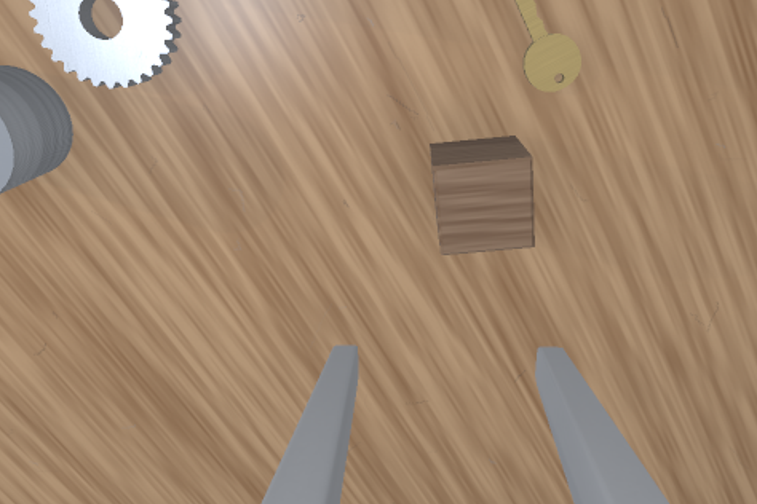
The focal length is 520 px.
**What translation, sideways and vertical only, points the jaws at the gear? No need to be exact.**
137 mm to the left, then 66 mm up

**Sideways distance, fingertips to the cube? No need to be exact.**
19 mm to the right

**Determine the left-right offset of the key from the fingertips. No need to be exact.**
45 mm to the right

**how far forward along the tool axis is the cube relative to the finger tips
No need to be exact.**
92 mm

